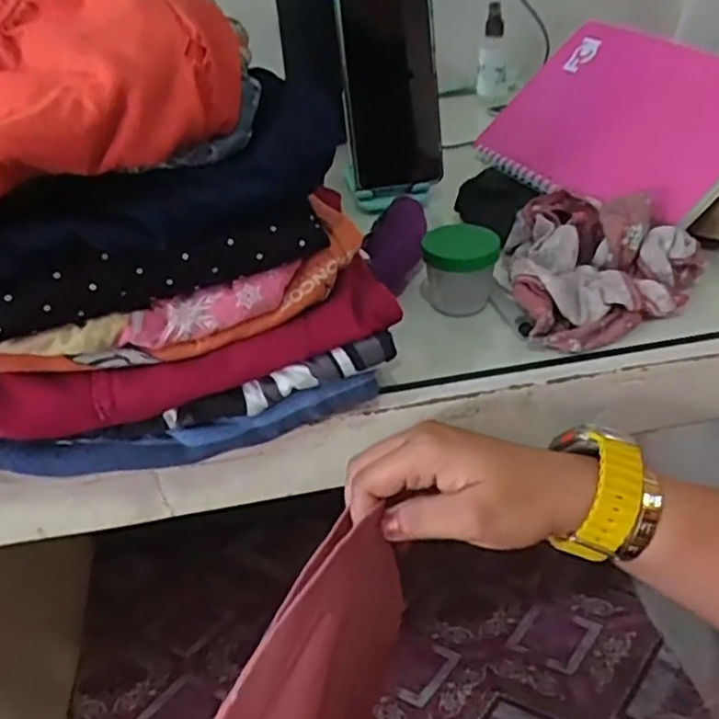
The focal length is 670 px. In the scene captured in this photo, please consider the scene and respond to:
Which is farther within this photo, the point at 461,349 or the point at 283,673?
the point at 461,349

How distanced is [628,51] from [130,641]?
1.086m

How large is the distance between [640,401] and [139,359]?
0.298 metres

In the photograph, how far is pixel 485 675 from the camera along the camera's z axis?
101.2 cm

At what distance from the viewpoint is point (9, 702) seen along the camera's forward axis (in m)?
0.851

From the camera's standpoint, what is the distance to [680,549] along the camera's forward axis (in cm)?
35.3

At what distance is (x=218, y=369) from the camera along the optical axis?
1.103 feet

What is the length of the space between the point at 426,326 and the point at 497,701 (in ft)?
2.489

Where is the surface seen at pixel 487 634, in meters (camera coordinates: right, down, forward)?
(0.208, 0.446, 1.090)

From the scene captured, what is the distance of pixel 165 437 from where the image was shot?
35.2 cm

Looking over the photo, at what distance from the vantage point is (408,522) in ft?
1.148

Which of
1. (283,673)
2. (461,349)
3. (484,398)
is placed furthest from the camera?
(461,349)

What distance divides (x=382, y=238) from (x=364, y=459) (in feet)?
0.641

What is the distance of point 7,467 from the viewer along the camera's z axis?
337 mm

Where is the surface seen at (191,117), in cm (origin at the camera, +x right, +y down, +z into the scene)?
(-6.6, -9.5, 26.5)

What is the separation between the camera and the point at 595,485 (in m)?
0.356

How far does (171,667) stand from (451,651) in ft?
1.442

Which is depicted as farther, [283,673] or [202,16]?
[283,673]

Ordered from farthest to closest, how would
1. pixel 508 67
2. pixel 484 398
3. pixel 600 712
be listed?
1. pixel 600 712
2. pixel 508 67
3. pixel 484 398

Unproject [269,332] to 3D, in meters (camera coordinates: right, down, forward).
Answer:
(-0.045, -0.014, 0.339)

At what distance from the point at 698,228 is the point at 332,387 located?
0.312 metres

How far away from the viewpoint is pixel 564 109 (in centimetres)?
61.9
